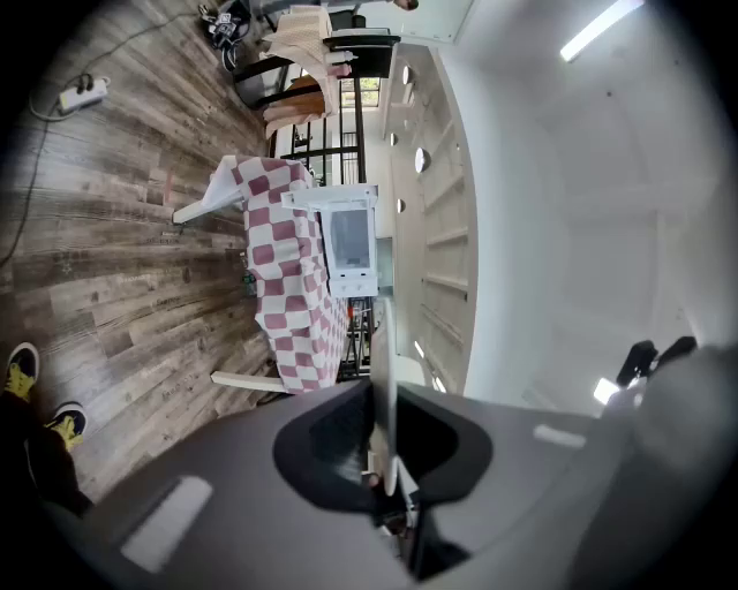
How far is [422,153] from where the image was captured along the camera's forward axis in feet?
8.864

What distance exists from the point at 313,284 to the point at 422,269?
226.70 inches

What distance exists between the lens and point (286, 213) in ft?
1.797

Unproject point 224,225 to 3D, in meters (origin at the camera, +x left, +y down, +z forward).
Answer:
(1.044, -0.488, 0.967)

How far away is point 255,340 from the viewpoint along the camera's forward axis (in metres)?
1.315

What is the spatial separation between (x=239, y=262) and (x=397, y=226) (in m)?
5.212

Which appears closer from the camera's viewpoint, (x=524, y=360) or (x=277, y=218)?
(x=277, y=218)

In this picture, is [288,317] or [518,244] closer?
[288,317]

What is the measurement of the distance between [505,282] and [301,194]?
87.47 inches

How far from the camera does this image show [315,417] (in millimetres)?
62

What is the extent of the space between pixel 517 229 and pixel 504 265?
18.45 inches

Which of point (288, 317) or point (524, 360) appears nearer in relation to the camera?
point (288, 317)

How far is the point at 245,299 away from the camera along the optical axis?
1222 millimetres

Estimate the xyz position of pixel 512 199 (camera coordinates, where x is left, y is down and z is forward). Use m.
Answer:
(-1.635, -1.095, 1.545)

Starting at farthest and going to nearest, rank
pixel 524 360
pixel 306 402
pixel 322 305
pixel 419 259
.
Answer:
pixel 419 259
pixel 524 360
pixel 322 305
pixel 306 402

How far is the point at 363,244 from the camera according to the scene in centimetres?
84.7

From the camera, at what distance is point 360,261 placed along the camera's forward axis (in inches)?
34.78

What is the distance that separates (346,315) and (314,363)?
2.578 ft

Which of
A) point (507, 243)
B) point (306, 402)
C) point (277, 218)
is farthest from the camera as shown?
point (507, 243)

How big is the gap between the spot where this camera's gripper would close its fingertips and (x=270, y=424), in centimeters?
7.4

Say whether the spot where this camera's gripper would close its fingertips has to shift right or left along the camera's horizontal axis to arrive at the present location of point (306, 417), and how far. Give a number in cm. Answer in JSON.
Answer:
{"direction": "left", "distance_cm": 3.5}

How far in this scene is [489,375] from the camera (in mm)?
2020

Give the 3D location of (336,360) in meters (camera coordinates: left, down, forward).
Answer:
(0.203, 0.380, 0.948)

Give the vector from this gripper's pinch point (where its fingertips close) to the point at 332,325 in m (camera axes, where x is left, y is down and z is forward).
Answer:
(0.223, 0.122, 0.824)

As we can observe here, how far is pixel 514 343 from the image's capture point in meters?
1.924

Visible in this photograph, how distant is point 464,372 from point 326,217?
2446 millimetres

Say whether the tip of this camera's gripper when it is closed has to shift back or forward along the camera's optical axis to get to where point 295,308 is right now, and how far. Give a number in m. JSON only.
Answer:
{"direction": "forward", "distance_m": 0.513}
